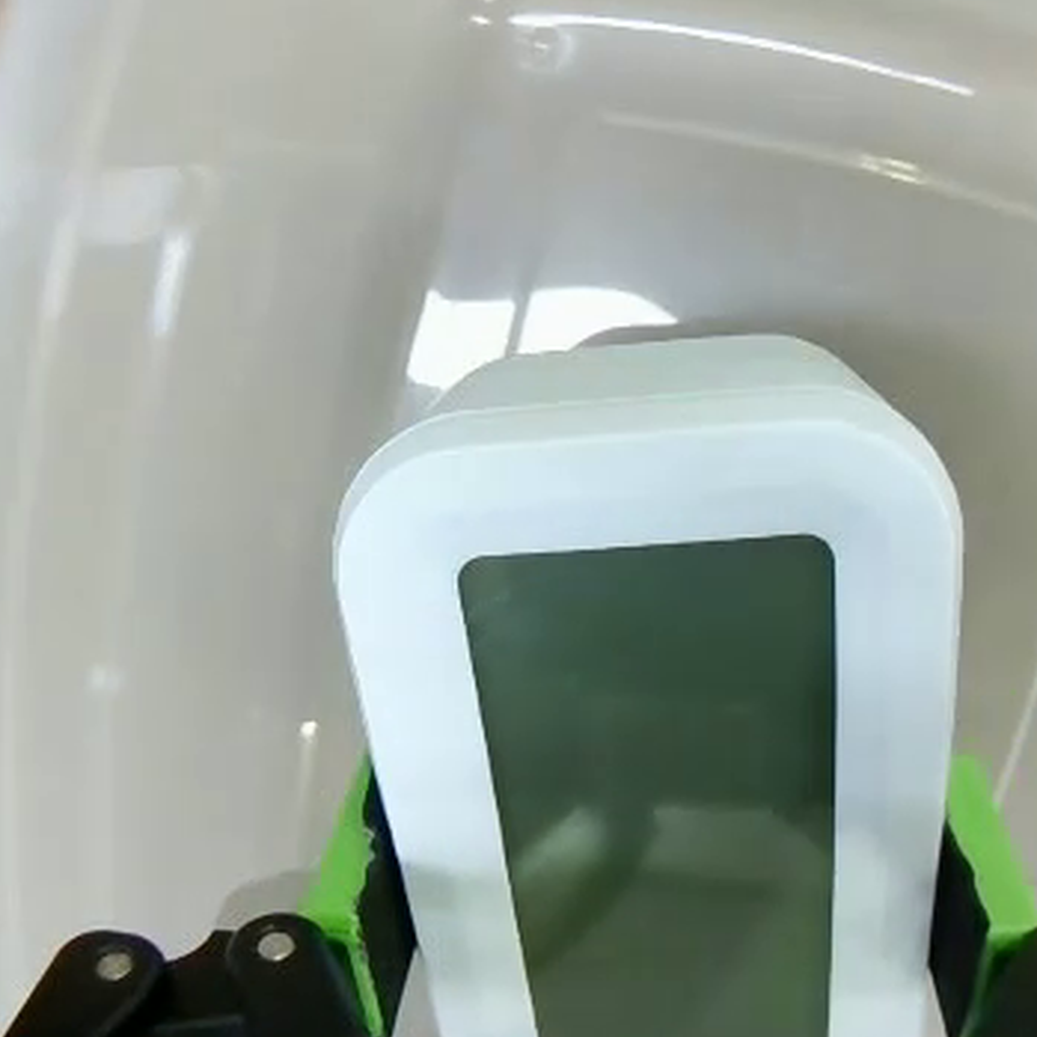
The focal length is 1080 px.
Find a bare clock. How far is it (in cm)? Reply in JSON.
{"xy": [655, 744], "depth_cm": 11.0}
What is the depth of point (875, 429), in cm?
9.9
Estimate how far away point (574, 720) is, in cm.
11.0
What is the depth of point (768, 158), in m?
0.16
